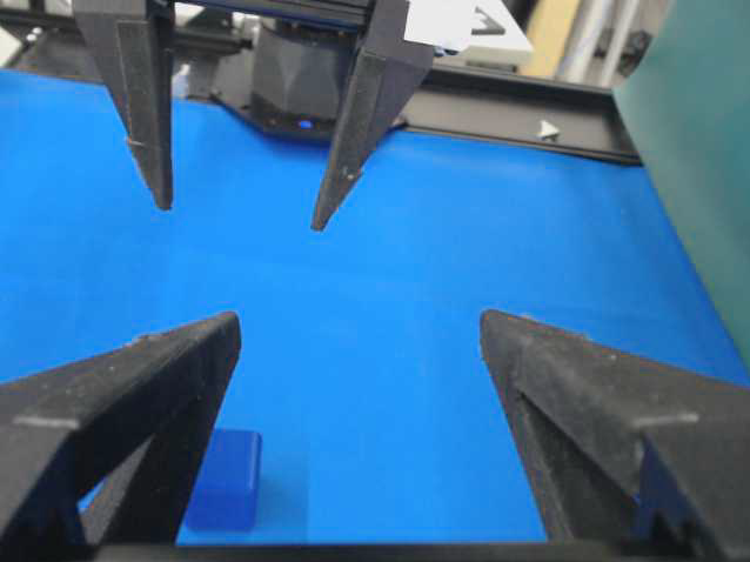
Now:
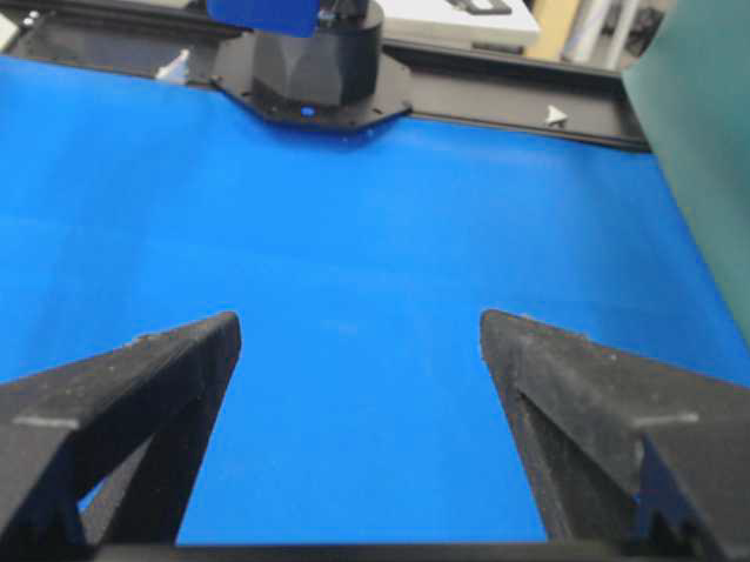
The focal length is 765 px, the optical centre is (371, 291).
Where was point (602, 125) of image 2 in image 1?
[594, 139]
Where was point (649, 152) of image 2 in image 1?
[640, 165]
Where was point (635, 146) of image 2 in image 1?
[626, 159]
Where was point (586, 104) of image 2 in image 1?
[578, 119]
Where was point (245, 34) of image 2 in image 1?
[244, 51]
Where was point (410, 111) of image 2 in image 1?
[406, 124]
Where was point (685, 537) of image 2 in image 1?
on the gripper
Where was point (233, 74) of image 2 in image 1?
[232, 89]
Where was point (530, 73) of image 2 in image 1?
[524, 90]
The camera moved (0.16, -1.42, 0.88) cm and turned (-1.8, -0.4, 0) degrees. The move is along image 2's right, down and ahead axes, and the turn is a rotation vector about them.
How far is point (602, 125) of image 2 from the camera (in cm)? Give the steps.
Match in image 1: (594, 139)
Lens distortion: small
Corrected for the turn = (594, 139) rotated by (1.8, 0.4, 0) degrees = (601, 114)
Parallax in y = 114 − 125 = -11 px
Pixels from centre = 114 − 291 = -177 px
Depth = (focal length × move down − pixels from centre × move ahead) ÷ parallax = (765 × (-1.42) − (-177) × 0.88) ÷ (-11) = (-1086.3 − (-155.76)) ÷ (-11) = -930.54 ÷ (-11) = 84.6 cm
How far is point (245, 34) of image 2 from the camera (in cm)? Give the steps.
Match in image 1: (244, 51)
Lens distortion: small
Corrected for the turn = (244, 51) rotated by (1.8, 0.4, 0) degrees = (248, 25)
Parallax in y = 25 − 34 = -9 px, too small to triangulate
Estimated depth ≈ 83.2 cm
